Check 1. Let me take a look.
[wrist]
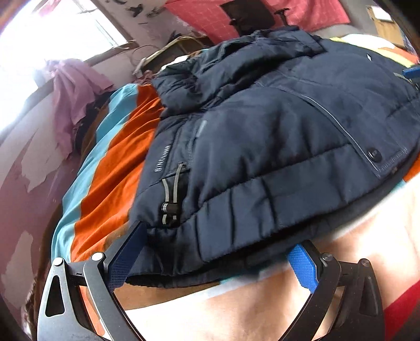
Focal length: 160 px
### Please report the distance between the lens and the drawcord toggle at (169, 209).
4.2 inches

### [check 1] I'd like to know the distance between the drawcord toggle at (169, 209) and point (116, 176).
9.0 inches

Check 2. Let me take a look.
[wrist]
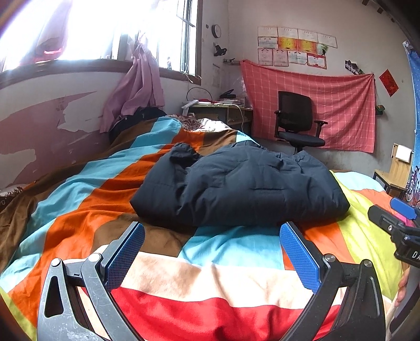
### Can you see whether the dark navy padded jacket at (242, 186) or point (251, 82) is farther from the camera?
Point (251, 82)

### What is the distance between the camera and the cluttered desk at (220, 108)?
41.7 inches

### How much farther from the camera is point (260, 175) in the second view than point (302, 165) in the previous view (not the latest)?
9.4 inches

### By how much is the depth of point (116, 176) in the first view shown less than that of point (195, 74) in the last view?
39.5 inches

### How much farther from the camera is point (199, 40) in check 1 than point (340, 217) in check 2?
28.6 inches

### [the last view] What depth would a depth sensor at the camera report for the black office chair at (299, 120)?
62.1 inches

